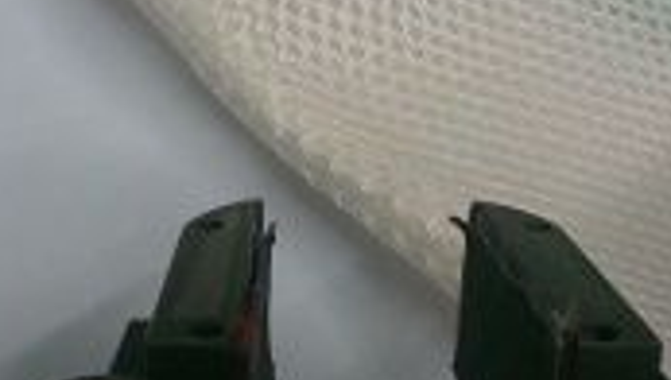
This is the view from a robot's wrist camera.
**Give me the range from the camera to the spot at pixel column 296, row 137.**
14.0 cm

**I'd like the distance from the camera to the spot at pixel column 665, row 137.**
17.5 cm

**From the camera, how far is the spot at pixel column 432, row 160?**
15.8 cm

